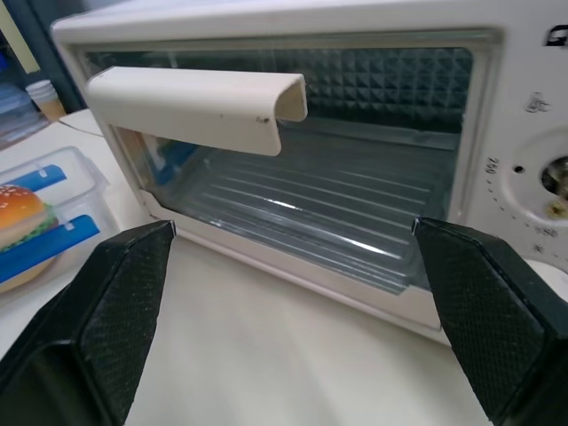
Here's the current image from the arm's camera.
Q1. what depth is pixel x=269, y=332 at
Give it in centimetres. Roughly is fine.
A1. About 25 cm from the camera.

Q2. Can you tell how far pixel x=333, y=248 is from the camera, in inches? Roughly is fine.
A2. Around 10 in.

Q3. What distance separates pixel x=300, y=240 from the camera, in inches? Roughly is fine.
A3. Roughly 11 in from the viewpoint.

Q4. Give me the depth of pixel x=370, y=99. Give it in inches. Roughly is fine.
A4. Estimated at 14 in.

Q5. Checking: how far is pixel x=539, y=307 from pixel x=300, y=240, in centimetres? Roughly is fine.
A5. Estimated: 21 cm.

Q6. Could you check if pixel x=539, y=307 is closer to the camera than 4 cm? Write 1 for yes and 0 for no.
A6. 0

